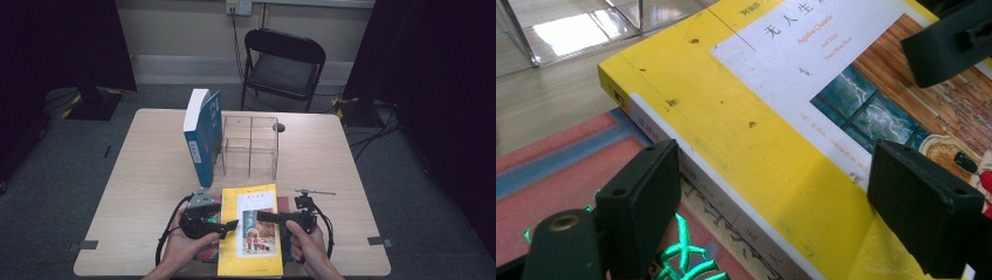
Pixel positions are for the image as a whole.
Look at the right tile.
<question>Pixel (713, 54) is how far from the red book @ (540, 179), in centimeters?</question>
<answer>roughly 7.5 cm</answer>
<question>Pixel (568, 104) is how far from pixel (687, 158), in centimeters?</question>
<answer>roughly 13.4 cm</answer>
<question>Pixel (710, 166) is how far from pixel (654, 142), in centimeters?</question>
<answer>roughly 2.8 cm</answer>
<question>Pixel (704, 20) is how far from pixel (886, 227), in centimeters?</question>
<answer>roughly 10.8 cm</answer>
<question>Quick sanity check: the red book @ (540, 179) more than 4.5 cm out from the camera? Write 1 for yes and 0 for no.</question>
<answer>1</answer>
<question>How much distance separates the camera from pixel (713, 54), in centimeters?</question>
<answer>Maybe 11.4 cm.</answer>
